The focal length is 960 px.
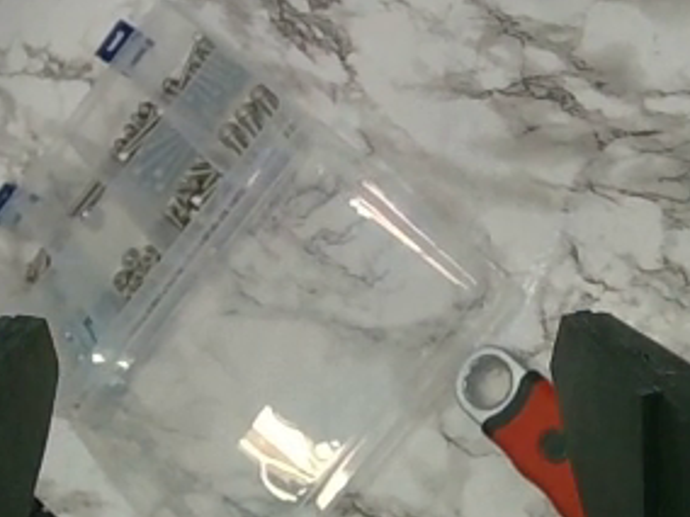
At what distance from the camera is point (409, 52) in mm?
483

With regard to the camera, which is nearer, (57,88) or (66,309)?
(66,309)

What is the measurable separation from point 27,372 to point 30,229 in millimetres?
465

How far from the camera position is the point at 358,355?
449 mm

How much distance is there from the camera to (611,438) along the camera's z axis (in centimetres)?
12.0

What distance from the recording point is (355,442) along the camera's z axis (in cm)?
43.6

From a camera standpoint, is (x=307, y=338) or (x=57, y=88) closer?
(x=307, y=338)

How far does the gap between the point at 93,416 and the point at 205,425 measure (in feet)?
0.260

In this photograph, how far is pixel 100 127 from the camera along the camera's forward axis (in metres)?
0.551

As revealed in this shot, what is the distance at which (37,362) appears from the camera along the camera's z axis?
142 mm

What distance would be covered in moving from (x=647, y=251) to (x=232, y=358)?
21.2cm

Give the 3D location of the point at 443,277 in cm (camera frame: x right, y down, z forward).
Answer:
(4.5, 0.9, 43.6)

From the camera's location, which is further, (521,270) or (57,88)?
(57,88)

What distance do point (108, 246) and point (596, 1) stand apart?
29.0cm

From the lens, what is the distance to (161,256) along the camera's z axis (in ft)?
1.683

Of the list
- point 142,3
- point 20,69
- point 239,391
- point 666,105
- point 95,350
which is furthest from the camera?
point 20,69

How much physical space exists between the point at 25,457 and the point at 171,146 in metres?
0.402

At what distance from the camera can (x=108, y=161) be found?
54.4 centimetres

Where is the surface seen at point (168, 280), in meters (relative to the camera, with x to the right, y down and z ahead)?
(-0.094, 0.011, 0.509)

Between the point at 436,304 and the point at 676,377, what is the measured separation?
12.76 inches

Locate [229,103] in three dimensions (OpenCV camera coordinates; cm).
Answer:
(-6.3, -8.4, 51.4)

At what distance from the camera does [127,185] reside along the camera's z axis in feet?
1.750

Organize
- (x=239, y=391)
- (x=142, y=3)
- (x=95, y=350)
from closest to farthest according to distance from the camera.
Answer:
(x=239, y=391) < (x=95, y=350) < (x=142, y=3)
